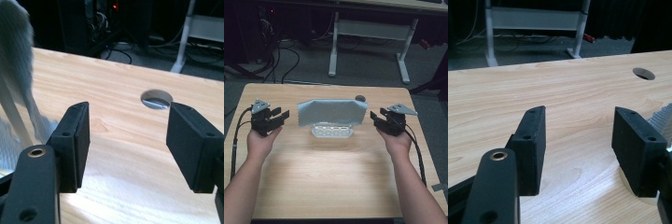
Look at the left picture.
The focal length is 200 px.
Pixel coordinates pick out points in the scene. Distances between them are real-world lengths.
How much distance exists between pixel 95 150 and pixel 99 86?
0.442 ft

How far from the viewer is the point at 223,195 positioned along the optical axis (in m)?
0.069

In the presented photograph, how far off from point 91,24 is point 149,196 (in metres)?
1.587

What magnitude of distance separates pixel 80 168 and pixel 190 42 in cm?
191.1

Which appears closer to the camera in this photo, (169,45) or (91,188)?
(91,188)

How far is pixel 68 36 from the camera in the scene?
155.5 cm

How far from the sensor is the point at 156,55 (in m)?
1.718

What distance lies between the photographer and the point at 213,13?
1.486 meters

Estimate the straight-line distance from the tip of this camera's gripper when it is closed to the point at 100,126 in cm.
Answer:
16.8

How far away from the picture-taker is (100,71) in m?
0.383

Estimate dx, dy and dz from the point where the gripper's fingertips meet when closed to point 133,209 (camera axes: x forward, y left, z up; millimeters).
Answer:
(82, -12, -87)

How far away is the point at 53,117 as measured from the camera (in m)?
0.296

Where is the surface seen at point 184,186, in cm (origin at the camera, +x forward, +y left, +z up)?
(20.9, -7.5, -7.7)

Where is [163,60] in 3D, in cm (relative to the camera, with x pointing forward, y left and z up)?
(165.2, -42.2, 42.3)

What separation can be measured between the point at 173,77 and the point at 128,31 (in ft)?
5.128

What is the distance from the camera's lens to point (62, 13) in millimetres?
1443

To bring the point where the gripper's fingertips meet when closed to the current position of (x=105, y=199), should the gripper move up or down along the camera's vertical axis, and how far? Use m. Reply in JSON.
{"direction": "down", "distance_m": 0.081}

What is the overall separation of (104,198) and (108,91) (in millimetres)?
178

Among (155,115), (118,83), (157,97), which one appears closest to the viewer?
(155,115)

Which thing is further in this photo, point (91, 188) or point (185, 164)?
point (91, 188)

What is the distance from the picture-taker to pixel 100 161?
23.7 cm

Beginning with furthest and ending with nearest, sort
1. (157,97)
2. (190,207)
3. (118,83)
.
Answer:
(118,83) → (157,97) → (190,207)

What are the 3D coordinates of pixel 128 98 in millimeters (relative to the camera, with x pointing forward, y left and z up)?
(320, -26, 21)

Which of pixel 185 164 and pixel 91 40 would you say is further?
pixel 91 40

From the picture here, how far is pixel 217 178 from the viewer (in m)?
0.072

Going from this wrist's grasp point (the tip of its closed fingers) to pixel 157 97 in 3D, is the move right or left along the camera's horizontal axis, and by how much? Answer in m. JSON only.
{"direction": "right", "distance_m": 0.062}

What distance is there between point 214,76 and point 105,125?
56.12 inches
